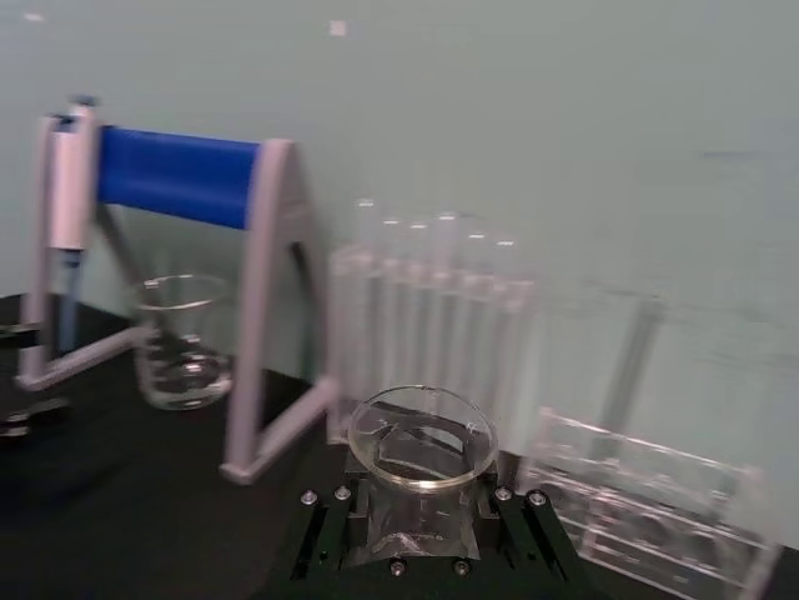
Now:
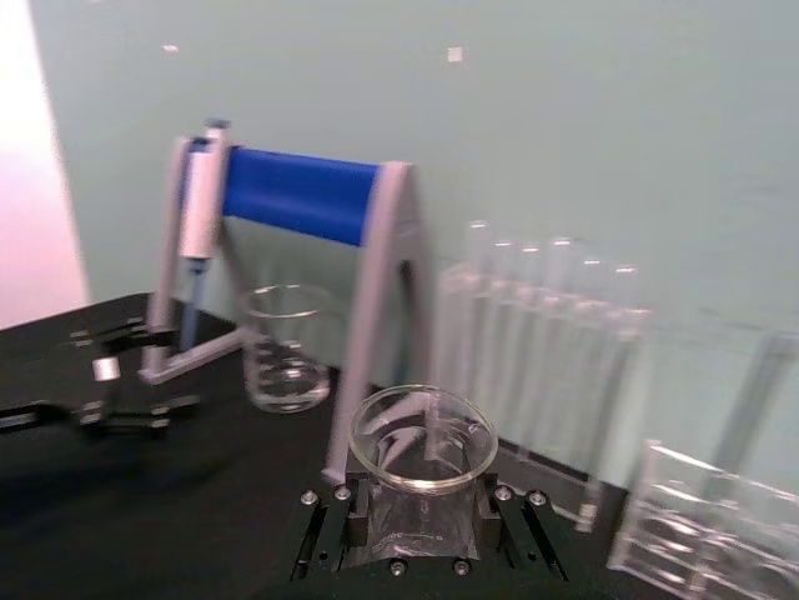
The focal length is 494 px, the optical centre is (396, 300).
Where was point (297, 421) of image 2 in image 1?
[196, 417]
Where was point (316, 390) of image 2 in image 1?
[217, 383]
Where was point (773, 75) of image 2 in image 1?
[629, 52]
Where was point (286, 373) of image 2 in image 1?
[185, 368]
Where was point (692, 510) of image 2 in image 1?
[580, 471]
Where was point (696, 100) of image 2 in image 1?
[565, 75]
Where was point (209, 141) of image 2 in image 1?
[74, 120]
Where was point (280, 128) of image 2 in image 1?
[162, 107]
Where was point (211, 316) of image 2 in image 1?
[104, 314]
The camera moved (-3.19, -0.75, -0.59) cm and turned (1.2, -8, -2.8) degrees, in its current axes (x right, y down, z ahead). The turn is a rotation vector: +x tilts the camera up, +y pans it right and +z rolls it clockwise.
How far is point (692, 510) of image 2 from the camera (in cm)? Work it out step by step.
Match in image 1: (580, 471)
Lens distortion: small
Without the rotation = (580, 471) rotated by (-1.2, 8, 2.8) degrees = (656, 505)
Shift in x = 656 - 692 = -36 px
Pixels from centre = 656 - 396 = 260 px
Depth = (focal length × move right - pixels from centre × move ahead) / shift = (494 × (-3.19) - 260 × (-0.59)) / (-36) = (-1575.86 - (-153.4)) / (-36) = -1422.46 / (-36) = 39.5 cm
